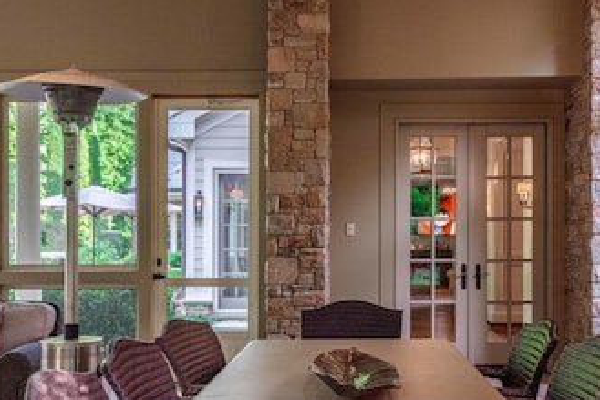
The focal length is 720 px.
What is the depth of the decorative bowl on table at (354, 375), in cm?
222.7
